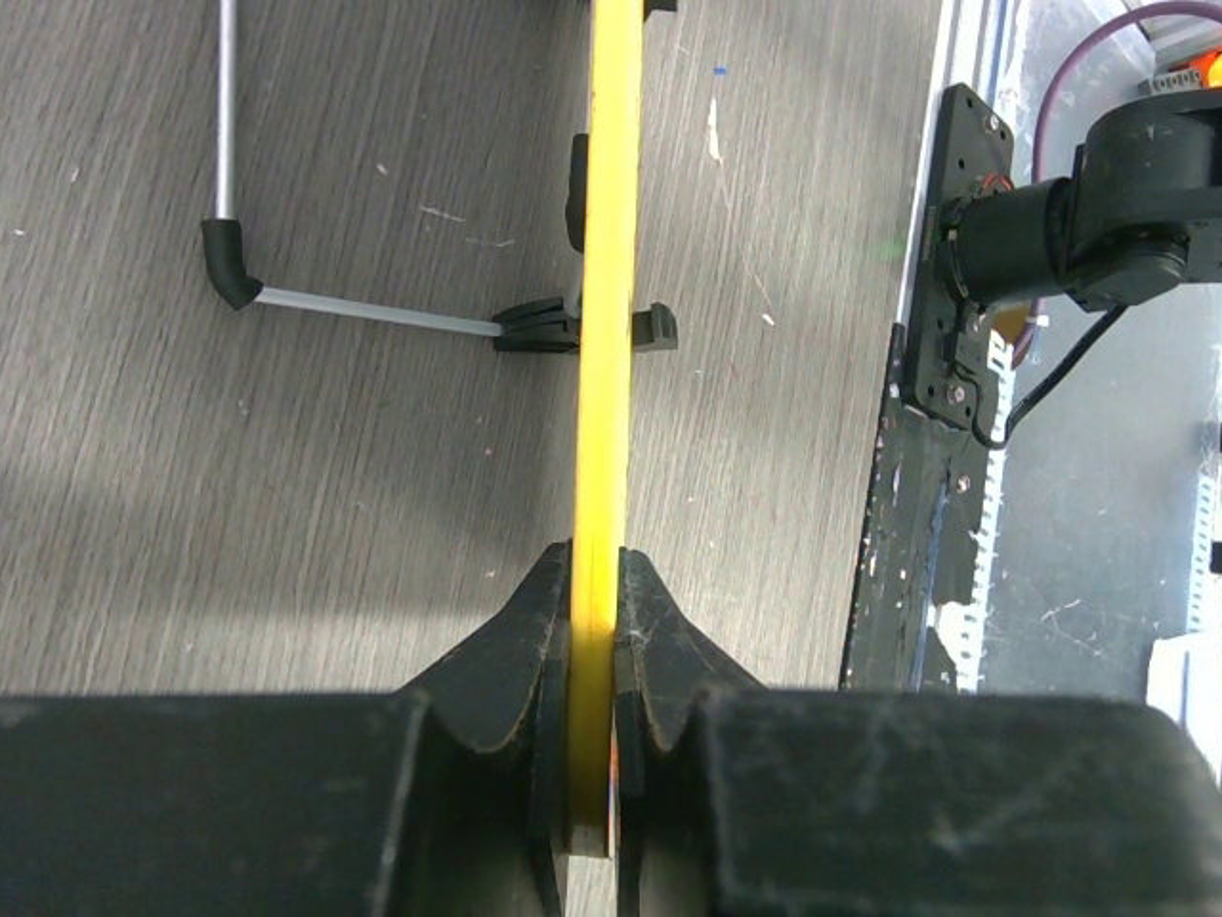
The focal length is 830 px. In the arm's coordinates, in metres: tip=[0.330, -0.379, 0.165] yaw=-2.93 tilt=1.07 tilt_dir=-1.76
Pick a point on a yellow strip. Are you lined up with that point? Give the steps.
Yellow strip: pixel (606, 516)
Spot straight below the gripper: (336, 543)
Gap right in the image ≈ -0.024 m, after correcting for the viewing angle (in raw pixels, the point is right of the landing spot)
Gap up in the image ≈ 0.008 m
Image right, in the arm's axes = (cos(yaw), sin(yaw)) = (cos(-2.93), sin(-2.93)) = (-0.978, -0.210)
Image up, in the arm's axes = (-sin(yaw), cos(yaw)) = (0.210, -0.978)
Move = gap right * image right + gap up * image up = -0.024 * (-0.978, -0.210) + 0.008 * (0.210, -0.978) = (0.025, -0.003) m
New position = tip + move = (0.330, -0.379) + (0.025, -0.003) = (0.355, -0.382) m
Distance to move = sqrt(0.025^2 + (-0.003)^2) = 0.025 m
Lined up (within 0.02 m)? 0.025 >= 0.02, so no
